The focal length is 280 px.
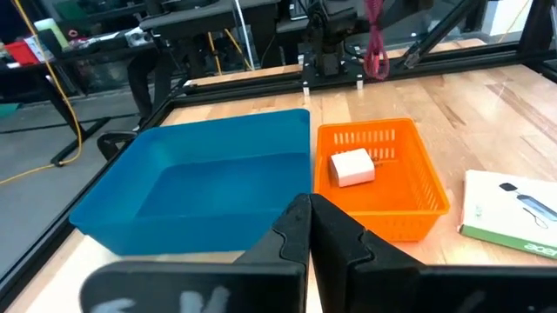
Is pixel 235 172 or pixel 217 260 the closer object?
pixel 217 260

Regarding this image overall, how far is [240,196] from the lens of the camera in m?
0.37

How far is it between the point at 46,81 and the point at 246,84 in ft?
7.57

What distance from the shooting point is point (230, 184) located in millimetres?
389

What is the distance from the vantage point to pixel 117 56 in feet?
5.56

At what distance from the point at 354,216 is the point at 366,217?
10mm

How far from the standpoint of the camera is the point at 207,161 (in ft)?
1.44

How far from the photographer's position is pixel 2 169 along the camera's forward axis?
7.405ft

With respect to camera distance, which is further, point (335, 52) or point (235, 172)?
point (335, 52)

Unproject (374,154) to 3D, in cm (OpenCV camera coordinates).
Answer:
(12.0, -0.7, 36.3)

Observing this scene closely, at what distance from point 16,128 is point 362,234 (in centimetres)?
402.6

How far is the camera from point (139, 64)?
2.22 metres

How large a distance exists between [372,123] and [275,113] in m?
0.13

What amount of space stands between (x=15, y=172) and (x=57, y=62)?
1.09 m

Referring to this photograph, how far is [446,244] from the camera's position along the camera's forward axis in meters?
0.26

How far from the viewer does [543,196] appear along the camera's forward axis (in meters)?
0.27

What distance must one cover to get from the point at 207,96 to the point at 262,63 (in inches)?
12.75

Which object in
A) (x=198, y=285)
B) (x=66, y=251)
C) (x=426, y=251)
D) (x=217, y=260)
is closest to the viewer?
(x=198, y=285)

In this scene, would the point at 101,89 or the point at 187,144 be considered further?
the point at 101,89

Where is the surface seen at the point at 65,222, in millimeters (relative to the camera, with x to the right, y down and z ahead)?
(-284, 82, 367)

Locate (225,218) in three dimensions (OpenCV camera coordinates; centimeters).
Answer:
(-5.2, 5.5, 26.2)

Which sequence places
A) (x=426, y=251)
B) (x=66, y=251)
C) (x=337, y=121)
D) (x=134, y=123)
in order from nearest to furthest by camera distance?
(x=426, y=251) → (x=66, y=251) → (x=337, y=121) → (x=134, y=123)

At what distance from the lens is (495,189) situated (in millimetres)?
282
